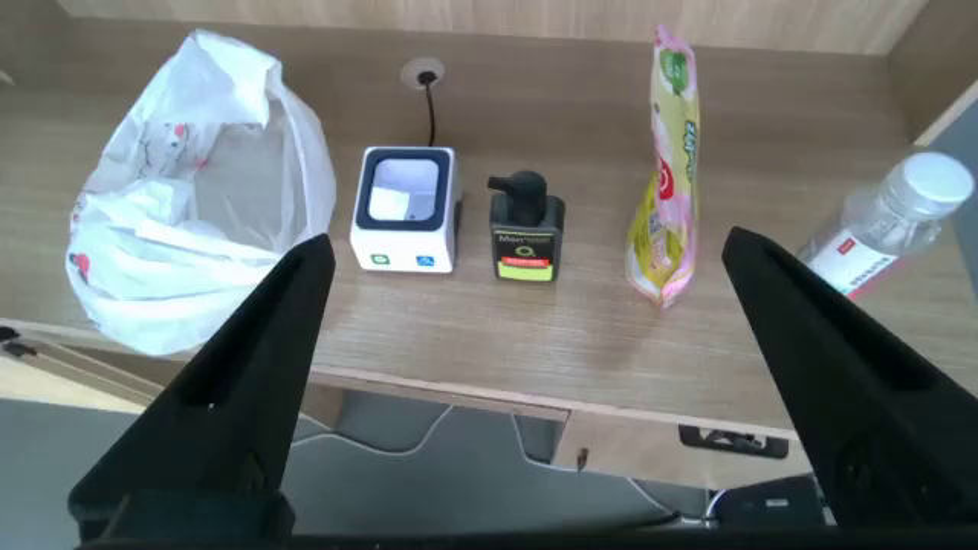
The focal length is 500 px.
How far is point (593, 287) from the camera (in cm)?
49.6
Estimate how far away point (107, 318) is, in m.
0.436
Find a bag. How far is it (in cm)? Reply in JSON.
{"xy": [208, 193], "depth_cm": 57.4}
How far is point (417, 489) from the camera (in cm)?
105.3
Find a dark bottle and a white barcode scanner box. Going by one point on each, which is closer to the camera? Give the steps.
Dark bottle: at (524, 208), depth ≈ 40.0 cm
White barcode scanner box: at (405, 211), depth ≈ 47.7 cm
Depths: 40.0 < 47.7
Answer: dark bottle
